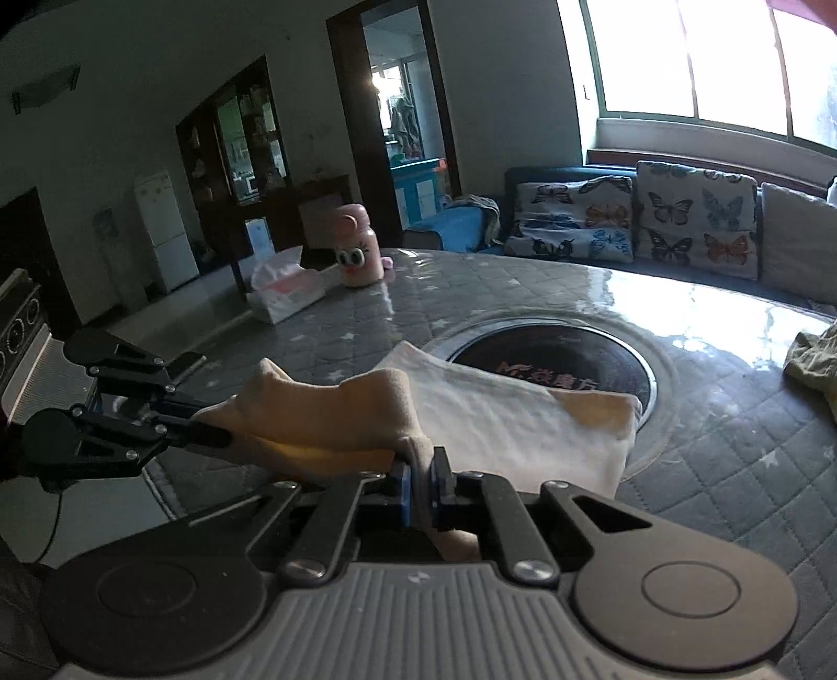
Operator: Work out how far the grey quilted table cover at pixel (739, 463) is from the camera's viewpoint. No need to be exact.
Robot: About 24 cm from the camera.
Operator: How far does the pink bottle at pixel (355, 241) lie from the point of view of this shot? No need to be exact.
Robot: Around 67 cm.
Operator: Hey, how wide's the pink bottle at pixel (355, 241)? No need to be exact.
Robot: I'd say 8 cm.
